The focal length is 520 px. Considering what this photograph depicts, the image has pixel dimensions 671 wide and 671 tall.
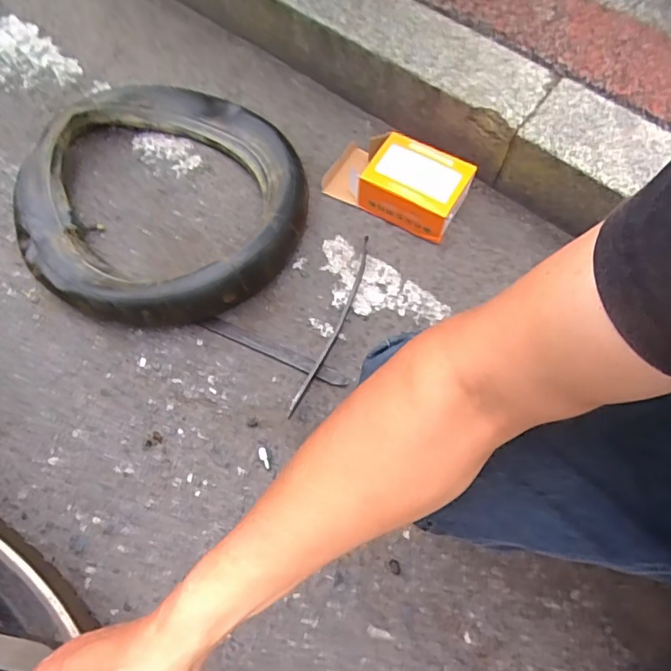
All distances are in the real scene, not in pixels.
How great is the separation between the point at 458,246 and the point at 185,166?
1.459 feet

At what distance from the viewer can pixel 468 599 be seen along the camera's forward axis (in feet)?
1.92

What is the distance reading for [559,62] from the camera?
72.7cm

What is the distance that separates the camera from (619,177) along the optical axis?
66.4cm

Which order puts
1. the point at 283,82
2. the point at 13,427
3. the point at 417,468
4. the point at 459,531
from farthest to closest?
the point at 283,82, the point at 13,427, the point at 459,531, the point at 417,468

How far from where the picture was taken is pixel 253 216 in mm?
791

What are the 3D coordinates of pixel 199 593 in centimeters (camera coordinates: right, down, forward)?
(-7.6, 14.5, 29.4)

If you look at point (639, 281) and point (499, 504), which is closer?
point (639, 281)

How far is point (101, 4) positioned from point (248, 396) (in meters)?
0.85

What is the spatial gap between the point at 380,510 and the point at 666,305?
180mm

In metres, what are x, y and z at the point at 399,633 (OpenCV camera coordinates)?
(0.069, 0.321, 0.564)

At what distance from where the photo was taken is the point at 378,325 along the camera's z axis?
2.338ft

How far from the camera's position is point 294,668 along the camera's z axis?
21.61 inches

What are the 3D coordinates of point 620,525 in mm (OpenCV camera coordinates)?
(189, 126, 347)

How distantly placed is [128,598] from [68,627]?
156mm

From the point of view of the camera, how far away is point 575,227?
0.75m

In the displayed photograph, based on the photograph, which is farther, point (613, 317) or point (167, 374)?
point (167, 374)

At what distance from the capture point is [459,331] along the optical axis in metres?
0.29

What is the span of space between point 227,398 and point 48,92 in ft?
2.14

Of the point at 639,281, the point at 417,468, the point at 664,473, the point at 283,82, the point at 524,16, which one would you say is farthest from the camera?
the point at 283,82

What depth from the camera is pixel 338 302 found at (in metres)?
0.72

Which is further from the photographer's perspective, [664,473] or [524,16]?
[524,16]

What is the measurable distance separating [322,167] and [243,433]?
44.2 cm
